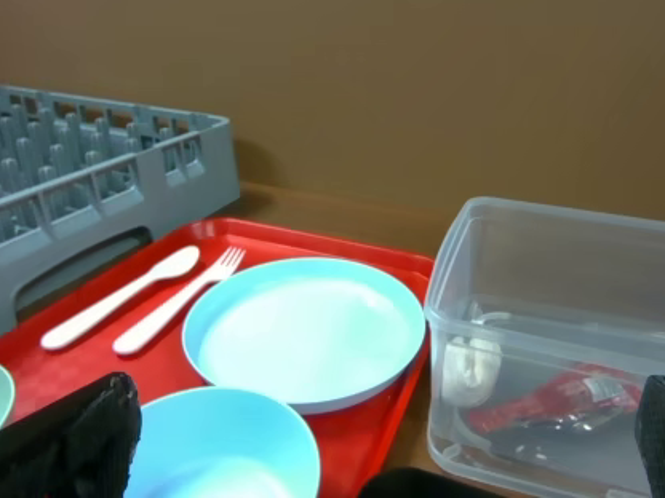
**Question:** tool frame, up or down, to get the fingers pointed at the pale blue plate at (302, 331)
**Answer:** down

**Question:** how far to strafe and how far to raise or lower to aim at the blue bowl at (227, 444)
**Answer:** left: 92 millimeters, down: 173 millimeters

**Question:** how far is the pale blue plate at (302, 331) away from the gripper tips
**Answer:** 332 millimeters

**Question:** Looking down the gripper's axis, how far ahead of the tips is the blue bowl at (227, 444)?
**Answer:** 139 millimeters

